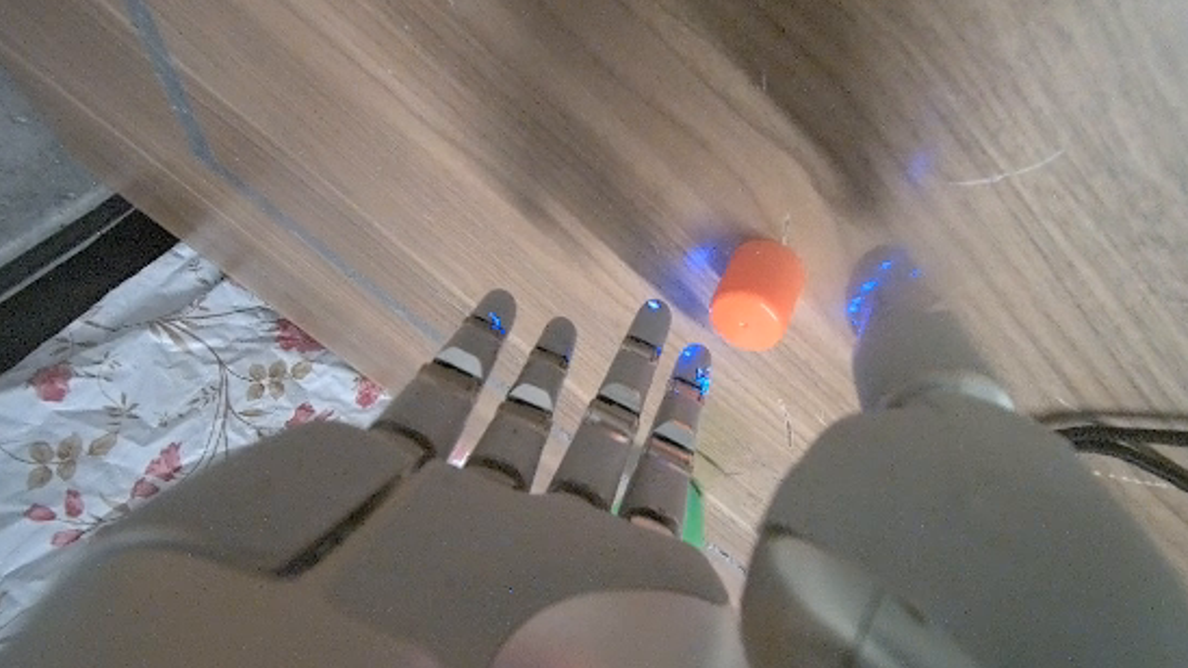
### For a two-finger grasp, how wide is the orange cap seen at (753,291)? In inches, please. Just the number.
1.0

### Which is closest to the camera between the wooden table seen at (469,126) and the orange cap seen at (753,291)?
orange cap

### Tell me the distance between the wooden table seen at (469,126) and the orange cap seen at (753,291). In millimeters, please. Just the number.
127

